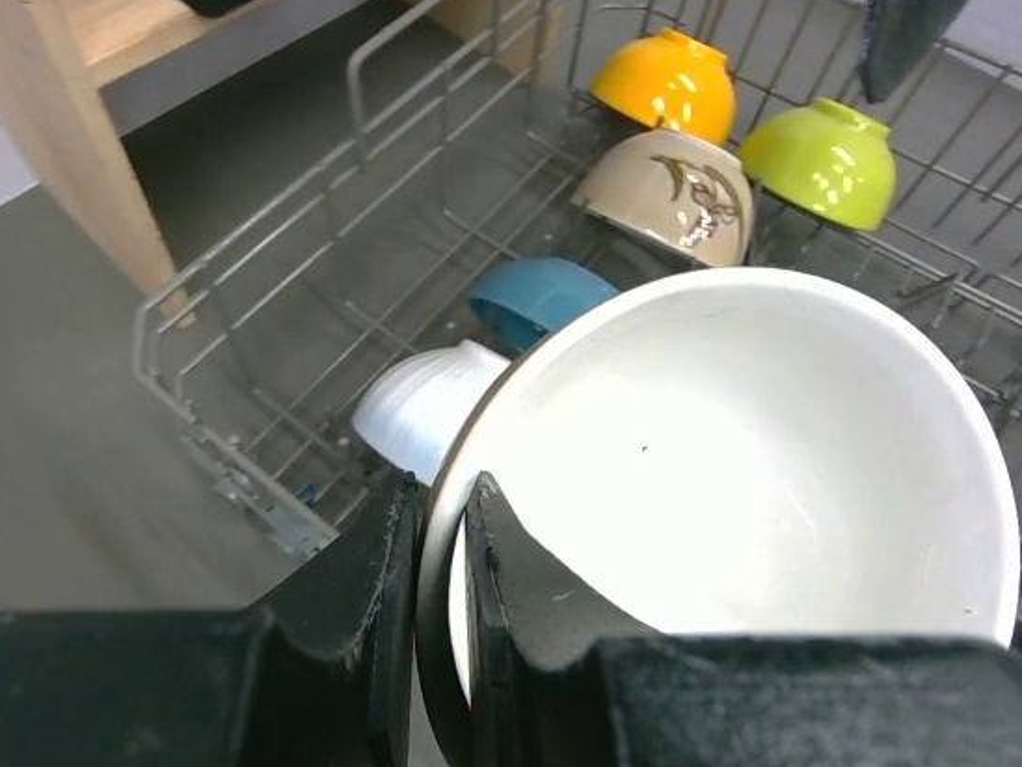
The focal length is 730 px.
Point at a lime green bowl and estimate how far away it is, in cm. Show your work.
Pixel: (821, 153)
Edge pixels: (759, 127), (894, 190)
Apparent span = √((894 − 759)² + (190 − 127)²) = 149 px
Physical span ≈ 9.7 cm
Distance = focal length × physical span / apparent span = 730 × 9.7 / 149 = 47.5 cm
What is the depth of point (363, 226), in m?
0.57
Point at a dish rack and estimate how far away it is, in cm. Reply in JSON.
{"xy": [345, 278], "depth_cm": 55.0}
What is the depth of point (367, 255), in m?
0.56
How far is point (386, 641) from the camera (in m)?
0.08
